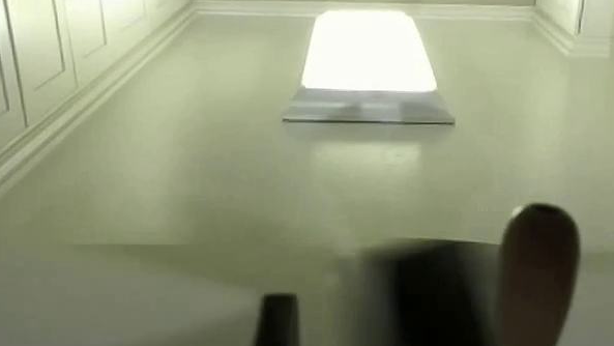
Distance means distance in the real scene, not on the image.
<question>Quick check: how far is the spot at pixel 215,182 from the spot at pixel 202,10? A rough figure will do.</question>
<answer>I get 236 cm.</answer>
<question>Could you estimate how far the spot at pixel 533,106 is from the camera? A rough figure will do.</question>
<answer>Around 266 cm.</answer>
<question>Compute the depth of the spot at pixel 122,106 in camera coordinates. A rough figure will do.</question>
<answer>255 cm, roughly.</answer>
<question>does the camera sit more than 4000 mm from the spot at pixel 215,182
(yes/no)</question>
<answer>no</answer>
